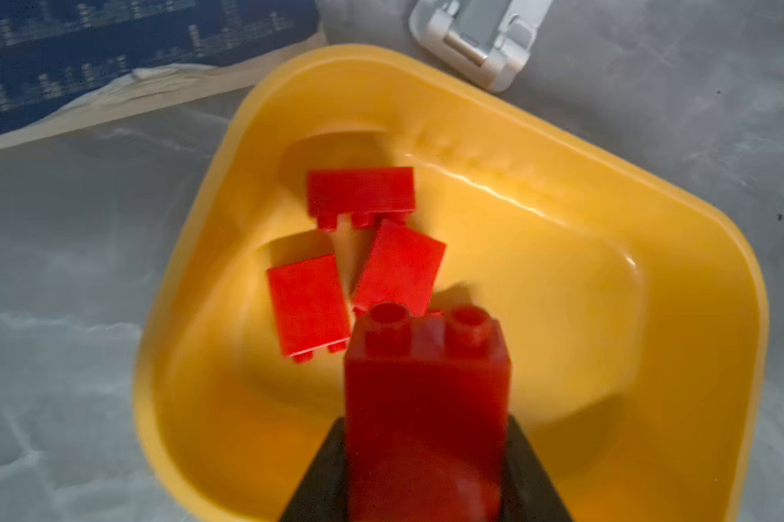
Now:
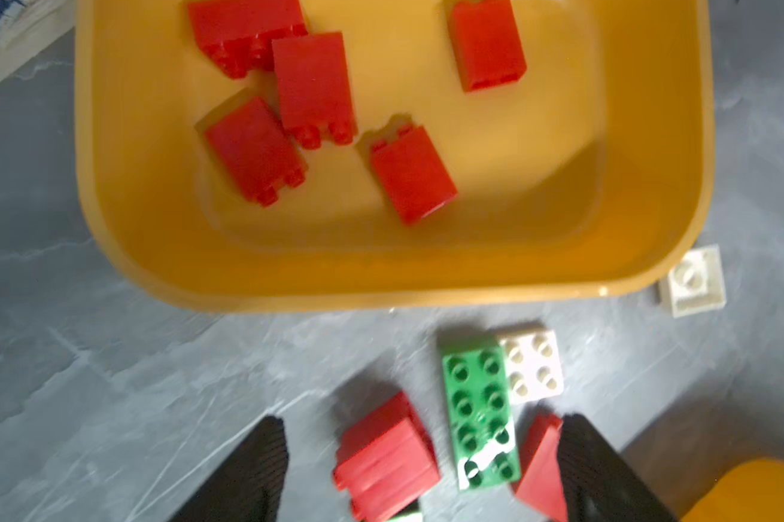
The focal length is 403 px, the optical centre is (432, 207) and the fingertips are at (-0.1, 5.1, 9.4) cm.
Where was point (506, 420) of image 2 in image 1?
out of view
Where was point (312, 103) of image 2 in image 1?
[387, 288]
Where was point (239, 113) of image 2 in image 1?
[311, 265]
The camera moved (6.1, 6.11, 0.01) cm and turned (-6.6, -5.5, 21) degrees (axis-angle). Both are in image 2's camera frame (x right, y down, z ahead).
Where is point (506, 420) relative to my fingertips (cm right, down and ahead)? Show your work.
In image 1: out of view, so can't triangulate
Depth by eye ≈ 20.1 cm
Right of the camera ≈ 3.7 cm
Down from the camera ≈ 9.9 cm
From the fingertips = (right, down, depth) - fingertips = (3.7, 9.9, 20.1) - (-0.1, 5.1, 9.4) = (3.8, 4.8, 10.7) cm
Between the fingers? no
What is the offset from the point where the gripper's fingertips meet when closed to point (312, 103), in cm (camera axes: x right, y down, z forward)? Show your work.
In image 1: (387, 288)
Lens distortion: small
Corrected for the turn = (387, 288) rotated by (6.6, 5.5, -21) degrees = (448, 245)
Parallax in y = 245 - 103 = 142 px
Pixels from centre = 245 - 207 = 38 px
Depth = (focal length * move down - pixels from centre * move ahead) / parallax = (403 * 6.11 - 38 * 0.01) / 142 = (2462.33 - 0.38) / 142 = 2461.95 / 142 = 17.3 cm
Right of the camera ≈ -5.2 cm
Down from the camera ≈ -4.2 cm
From the fingertips = (right, down, depth) - fingertips = (-5.2, -4.2, 17.3) - (-0.1, 5.1, 9.4) = (-5.1, -9.3, 7.9) cm
Between the fingers? no
